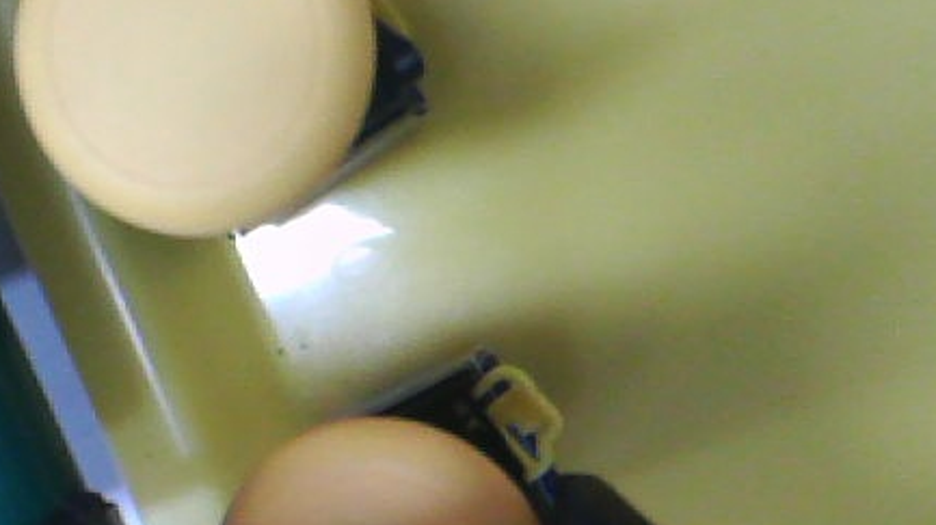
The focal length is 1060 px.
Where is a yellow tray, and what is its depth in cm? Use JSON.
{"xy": [707, 178], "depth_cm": 18.2}
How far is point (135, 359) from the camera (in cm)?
16.6
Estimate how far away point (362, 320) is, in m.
0.19
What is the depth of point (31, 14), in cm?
11.6
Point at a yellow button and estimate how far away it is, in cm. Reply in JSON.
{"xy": [193, 33], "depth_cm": 11.2}
